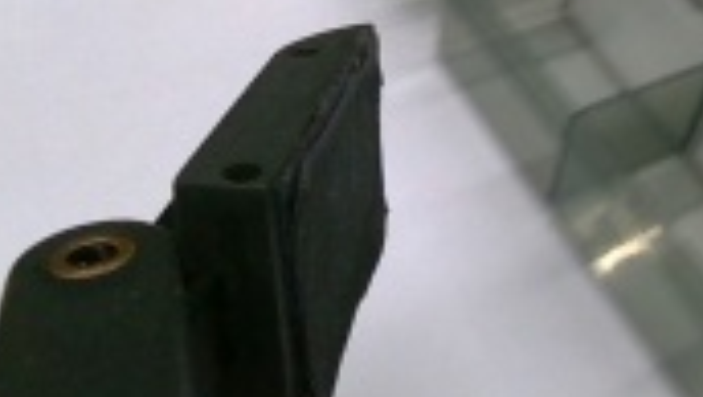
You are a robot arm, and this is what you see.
Would you say pixel (x=439, y=198) is behind pixel (x=14, y=366), depth-wise, from the camera's view?
Yes
Would you say pixel (x=537, y=243) is behind pixel (x=71, y=59), depth-wise, from the camera's view?
No
How far is pixel (x=71, y=59) from pixel (x=439, y=198), in cm?
10.7
From the camera's point of view, is pixel (x=394, y=263) more than 46 centimetres away?
No
Work out how far pixel (x=410, y=300) is from the camera's viewpoint. Report lengths in cm.
21.5
Please estimate how far pixel (x=14, y=366) lies from pixel (x=602, y=259). Report lengths in cm.
16.5
